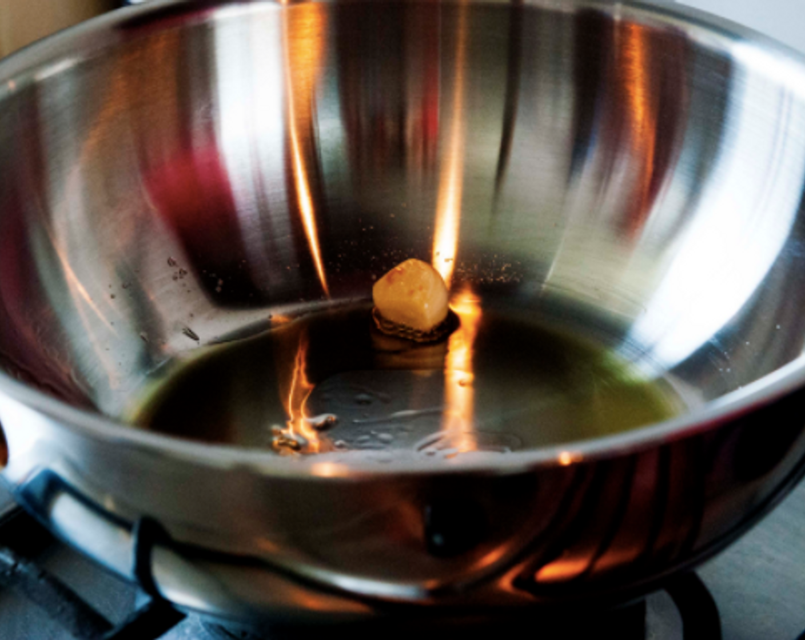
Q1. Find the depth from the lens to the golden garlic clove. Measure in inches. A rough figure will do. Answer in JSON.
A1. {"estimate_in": 15}

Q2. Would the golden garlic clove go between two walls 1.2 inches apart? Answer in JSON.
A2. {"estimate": true}

